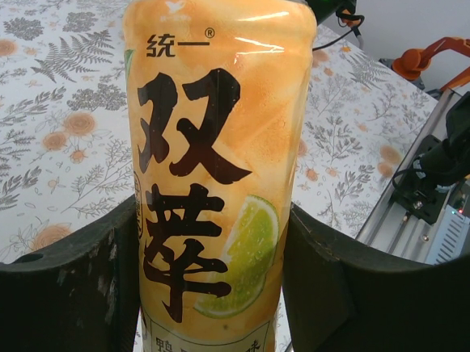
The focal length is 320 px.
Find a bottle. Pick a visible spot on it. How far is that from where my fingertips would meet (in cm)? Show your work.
Where the fingertips would meet: at (210, 198), depth ≈ 14.9 cm
Bottle: at (221, 35), depth ≈ 7.6 cm
Forward = object depth - fingertip depth = 7.6 - 14.9 = -7.3 cm
Right of the fingertips ≈ 0.2 cm
Down from the fingertips ≈ -4.9 cm
Distance = sqrt(forward^2 + right^2 + down^2) = sqrt((-7.3)^2 + 0.2^2 + (-4.9)^2) = 8.8 cm
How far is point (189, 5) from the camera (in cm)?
7.6
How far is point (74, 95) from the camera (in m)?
0.467
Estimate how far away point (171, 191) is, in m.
0.089
